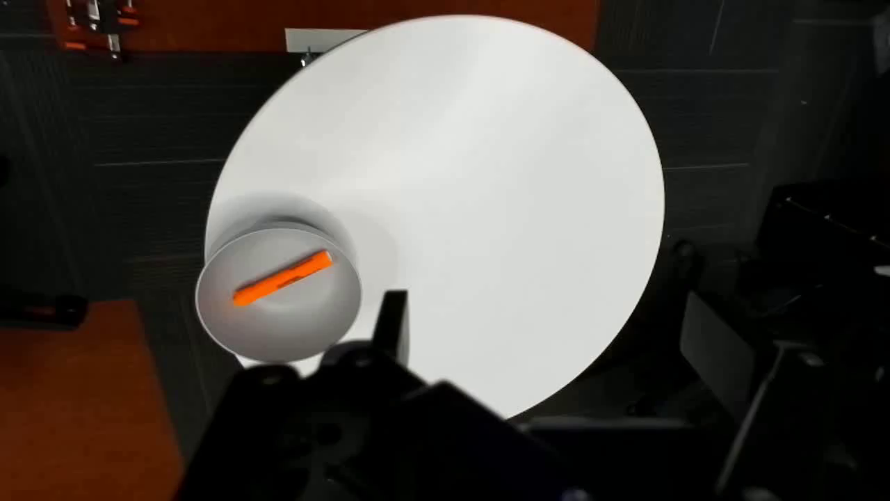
**If I drew a straight line from the round white table near [472, 166] to the bowl near [293, 332], how long would it be?
1. 65 mm
2. 292 mm
3. 619 mm
4. 138 mm**
2

**Give me the width of the bowl near [293, 332], please.
1. 166 mm
2. 283 mm
3. 97 mm
4. 483 mm**
1

